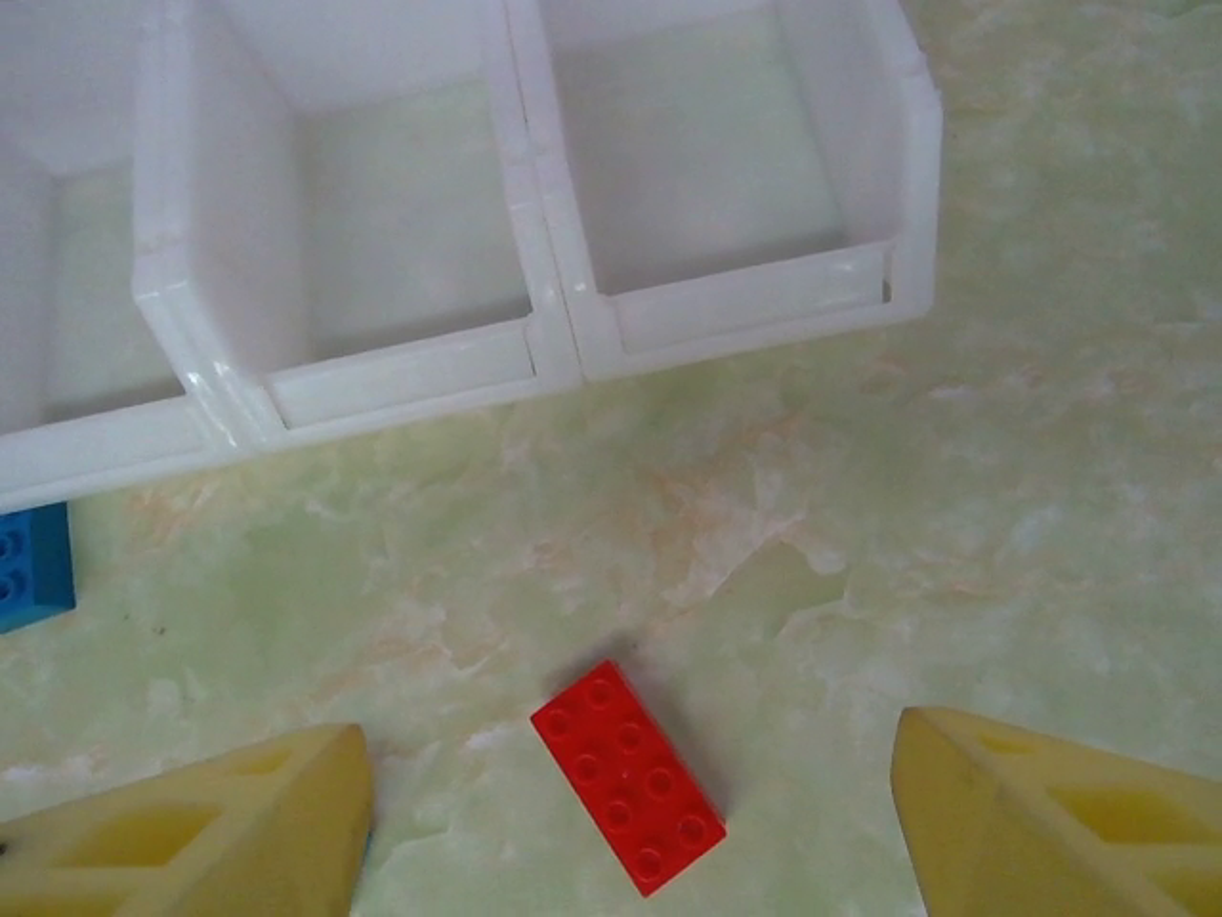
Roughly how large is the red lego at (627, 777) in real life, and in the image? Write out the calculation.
True size ≈ 6.3 cm
Edges: (567, 688), (687, 865)
Size in pixels = √((687 - 567)² + (865 - 688)²) = 214 px
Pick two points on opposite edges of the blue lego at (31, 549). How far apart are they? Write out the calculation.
True size ≈ 4.2 cm
Edges: (28, 510), (38, 620)
Size in pixels = √((38 - 28)² + (620 - 510)²) = 110 px
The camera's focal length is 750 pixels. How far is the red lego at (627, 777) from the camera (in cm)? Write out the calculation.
Depth = focal length · true size / size in pixels = 750 · 6.3 / 214 = 22.1 cm
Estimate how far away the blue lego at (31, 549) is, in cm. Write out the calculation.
Depth = focal length · true size / size in pixels = 750 · 4.2 / 110 = 28.6 cm
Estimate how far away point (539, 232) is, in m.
0.227
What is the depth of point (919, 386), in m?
0.273
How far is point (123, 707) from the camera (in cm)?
27.5
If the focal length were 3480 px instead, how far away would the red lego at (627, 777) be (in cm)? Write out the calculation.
Depth = focal length · true size / size in pixels = 3480 · 6.3 / 214 = 102.4 cm
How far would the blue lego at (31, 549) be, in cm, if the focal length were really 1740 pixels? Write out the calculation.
Depth = focal length · true size / size in pixels = 1740 · 4.2 / 110 = 66.4 cm
